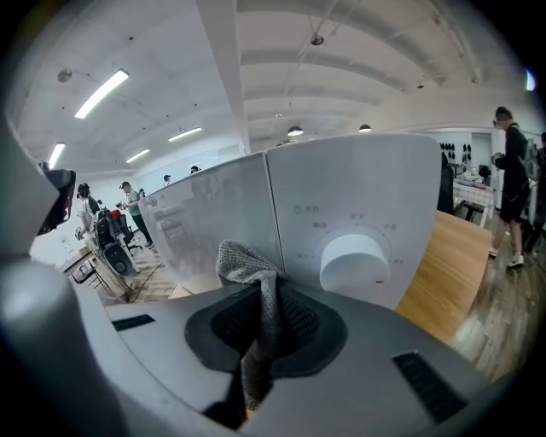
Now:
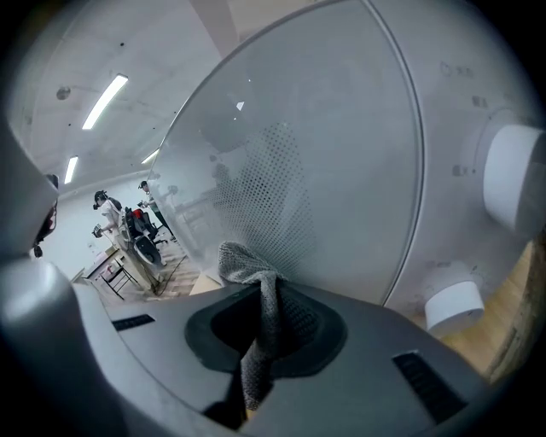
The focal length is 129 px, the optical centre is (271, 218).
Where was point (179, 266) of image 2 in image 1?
[153, 275]
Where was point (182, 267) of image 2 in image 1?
[156, 276]
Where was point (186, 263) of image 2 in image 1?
[160, 272]
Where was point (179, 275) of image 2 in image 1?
[152, 284]
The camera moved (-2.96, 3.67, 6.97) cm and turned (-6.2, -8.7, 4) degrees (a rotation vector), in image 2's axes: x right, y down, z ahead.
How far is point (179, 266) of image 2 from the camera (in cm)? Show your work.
In image 1: (153, 275)
Lens distortion: too large to triangulate
Depth ≈ 181.8 cm
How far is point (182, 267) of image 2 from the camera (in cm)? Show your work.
In image 1: (156, 276)
Lens distortion: too large to triangulate
Depth ≈ 176.7 cm
